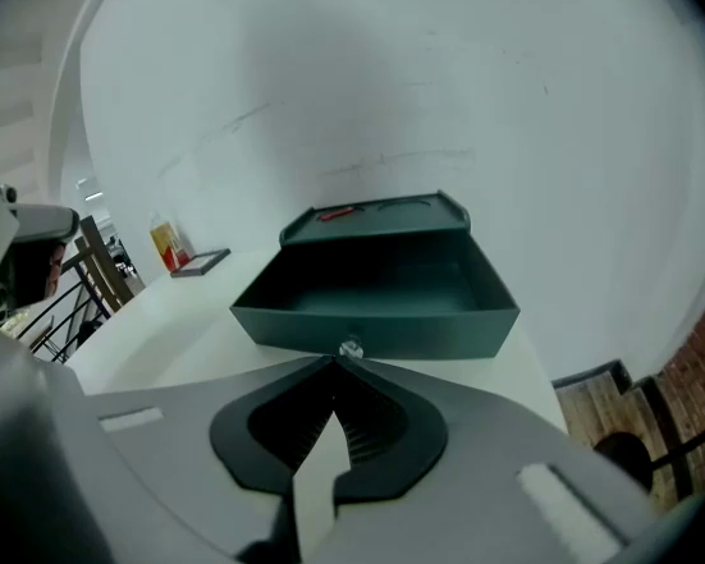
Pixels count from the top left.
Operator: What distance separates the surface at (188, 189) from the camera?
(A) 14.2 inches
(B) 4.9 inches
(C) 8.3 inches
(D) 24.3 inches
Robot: A
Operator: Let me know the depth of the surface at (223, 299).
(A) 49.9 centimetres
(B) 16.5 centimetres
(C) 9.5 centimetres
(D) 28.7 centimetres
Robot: D
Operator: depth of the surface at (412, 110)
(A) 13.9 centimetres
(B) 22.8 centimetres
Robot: B
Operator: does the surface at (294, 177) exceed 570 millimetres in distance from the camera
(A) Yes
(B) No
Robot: B
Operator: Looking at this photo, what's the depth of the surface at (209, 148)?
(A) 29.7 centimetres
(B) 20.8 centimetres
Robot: A
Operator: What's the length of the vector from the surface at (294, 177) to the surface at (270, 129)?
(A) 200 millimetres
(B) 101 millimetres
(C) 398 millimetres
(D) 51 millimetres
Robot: B
